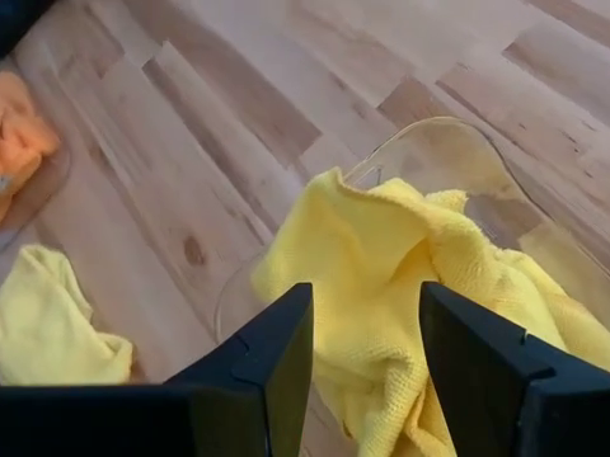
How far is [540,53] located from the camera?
0.943 ft

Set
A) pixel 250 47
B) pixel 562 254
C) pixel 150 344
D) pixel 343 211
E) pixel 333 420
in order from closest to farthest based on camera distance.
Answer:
1. pixel 343 211
2. pixel 562 254
3. pixel 333 420
4. pixel 150 344
5. pixel 250 47

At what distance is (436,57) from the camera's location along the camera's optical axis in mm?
321

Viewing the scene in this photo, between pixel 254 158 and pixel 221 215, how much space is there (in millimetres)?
59

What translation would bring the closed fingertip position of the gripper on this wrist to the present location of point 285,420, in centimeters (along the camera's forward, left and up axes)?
(-3.8, 2.1, -1.4)

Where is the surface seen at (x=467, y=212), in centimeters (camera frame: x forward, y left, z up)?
(28.3, -11.5, 1.1)

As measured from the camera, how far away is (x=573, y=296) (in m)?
0.244

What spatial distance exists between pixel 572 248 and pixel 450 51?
176 millimetres

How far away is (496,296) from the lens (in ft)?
0.607

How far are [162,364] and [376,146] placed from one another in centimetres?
25.7

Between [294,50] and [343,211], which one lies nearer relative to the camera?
[343,211]

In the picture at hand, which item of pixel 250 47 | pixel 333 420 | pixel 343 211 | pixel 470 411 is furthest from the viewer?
pixel 250 47

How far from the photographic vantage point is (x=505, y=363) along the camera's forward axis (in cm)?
6.2

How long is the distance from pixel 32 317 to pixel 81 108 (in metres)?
0.242

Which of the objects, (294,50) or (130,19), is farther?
(130,19)

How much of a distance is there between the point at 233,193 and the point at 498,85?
23.3 cm

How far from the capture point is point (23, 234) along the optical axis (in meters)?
0.477

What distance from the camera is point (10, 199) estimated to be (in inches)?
19.36

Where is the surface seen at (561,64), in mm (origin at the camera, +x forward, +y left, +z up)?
(280, -183, 118)

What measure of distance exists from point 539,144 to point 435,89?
0.089m

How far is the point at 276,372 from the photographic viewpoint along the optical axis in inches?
2.47

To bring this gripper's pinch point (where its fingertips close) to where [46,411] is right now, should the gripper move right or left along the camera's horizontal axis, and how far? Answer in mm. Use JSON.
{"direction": "left", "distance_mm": 40}

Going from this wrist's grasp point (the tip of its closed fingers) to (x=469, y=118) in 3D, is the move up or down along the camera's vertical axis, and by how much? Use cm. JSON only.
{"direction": "up", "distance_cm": 10.0}

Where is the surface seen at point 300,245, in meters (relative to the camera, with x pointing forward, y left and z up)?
(0.200, 0.002, -0.008)

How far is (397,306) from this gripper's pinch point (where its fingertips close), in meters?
0.083

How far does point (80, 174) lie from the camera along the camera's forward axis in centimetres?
46.3
